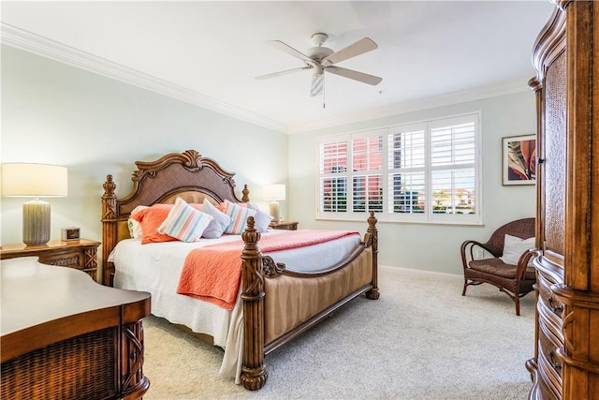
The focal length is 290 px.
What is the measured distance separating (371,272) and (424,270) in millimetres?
1336

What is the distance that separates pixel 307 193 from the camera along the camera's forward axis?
559 centimetres

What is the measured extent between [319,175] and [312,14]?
3.30 metres

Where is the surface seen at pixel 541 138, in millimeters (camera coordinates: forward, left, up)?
(1441, -1188, 303)

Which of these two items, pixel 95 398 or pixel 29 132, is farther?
pixel 29 132

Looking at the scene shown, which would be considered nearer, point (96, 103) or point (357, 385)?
point (357, 385)

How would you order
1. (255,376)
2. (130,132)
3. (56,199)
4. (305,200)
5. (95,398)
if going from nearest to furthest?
(95,398), (255,376), (56,199), (130,132), (305,200)

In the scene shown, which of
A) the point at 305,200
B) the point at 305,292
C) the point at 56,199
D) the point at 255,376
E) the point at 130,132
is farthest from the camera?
the point at 305,200

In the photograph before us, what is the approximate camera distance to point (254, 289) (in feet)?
5.95

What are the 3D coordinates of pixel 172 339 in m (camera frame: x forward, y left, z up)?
(2.44, 1.05, -1.16)

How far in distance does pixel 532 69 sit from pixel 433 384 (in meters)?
3.47

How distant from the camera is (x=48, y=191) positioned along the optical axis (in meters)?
2.40

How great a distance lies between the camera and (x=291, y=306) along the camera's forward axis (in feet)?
7.07

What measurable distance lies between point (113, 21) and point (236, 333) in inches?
103

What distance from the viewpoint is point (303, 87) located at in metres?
3.79

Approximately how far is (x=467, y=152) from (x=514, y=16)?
1.98 meters

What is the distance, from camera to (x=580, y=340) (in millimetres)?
831

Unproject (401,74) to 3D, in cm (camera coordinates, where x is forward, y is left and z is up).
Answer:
(344, -119, 147)

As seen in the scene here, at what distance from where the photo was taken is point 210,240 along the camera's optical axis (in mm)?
3152

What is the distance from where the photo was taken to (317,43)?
267cm

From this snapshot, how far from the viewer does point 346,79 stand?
11.6ft

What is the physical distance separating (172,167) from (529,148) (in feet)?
14.6

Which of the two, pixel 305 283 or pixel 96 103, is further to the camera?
pixel 96 103
